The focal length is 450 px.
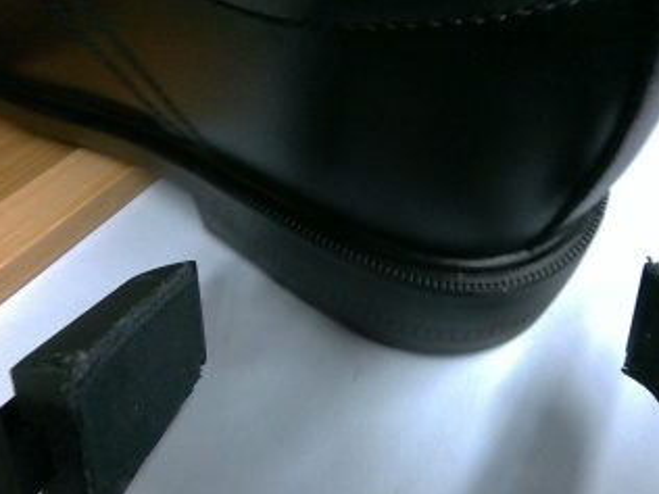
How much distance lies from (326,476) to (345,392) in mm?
19

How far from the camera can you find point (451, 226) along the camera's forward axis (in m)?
0.090

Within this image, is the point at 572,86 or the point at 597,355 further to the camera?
the point at 597,355

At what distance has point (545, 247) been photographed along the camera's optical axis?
98mm

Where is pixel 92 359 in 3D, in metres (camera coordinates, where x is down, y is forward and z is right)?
(0.015, 0.062, -0.031)

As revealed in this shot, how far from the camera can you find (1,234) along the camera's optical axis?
13.0 centimetres

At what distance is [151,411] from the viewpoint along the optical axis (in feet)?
0.249

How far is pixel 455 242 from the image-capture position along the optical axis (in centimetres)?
9.3

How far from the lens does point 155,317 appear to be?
75 mm

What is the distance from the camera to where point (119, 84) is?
115 mm

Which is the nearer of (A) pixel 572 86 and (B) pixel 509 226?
(A) pixel 572 86

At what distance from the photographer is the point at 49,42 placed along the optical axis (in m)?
0.120

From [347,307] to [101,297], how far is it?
0.223 ft

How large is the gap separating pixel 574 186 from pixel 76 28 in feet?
0.371

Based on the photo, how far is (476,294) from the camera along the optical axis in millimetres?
96

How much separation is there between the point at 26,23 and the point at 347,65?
9.4 centimetres

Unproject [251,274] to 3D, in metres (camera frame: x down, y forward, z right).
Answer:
(0.008, 0.129, -0.021)

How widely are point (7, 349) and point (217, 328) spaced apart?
5.2cm

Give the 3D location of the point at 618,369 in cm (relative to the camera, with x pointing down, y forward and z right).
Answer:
(3.2, 11.0, 7.5)

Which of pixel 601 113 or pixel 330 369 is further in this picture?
pixel 330 369

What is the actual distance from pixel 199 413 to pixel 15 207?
0.080 meters
